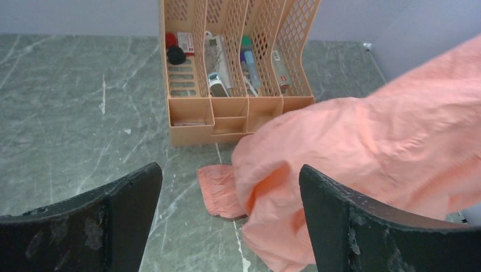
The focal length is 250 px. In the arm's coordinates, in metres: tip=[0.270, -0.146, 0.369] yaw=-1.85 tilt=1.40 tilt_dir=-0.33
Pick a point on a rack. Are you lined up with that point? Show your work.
Rack: at (209, 119)
Spot straight below the gripper: (184, 235)
Offset right in the picture ≈ 0.019 m
Offset up in the picture ≈ 0.217 m
Picture right, in the arm's axes = (cos(yaw), sin(yaw)) = (cos(-1.85), sin(-1.85)) = (-0.276, -0.961)
Picture up, in the arm's axes = (-sin(yaw), cos(yaw)) = (0.961, -0.276)
Move = offset right × picture right + offset up × picture up = 0.019 × (-0.276, -0.961) + 0.217 × (0.961, -0.276) = (0.203, -0.078) m
Target = tip + move = (0.270, -0.146) + (0.203, -0.078) = (0.473, -0.224) m
Length of the move = √(0.203² + (-0.078)²) = 0.217 m
Lined up (within 0.02 m)? 0.217 ≥ 0.02, so no
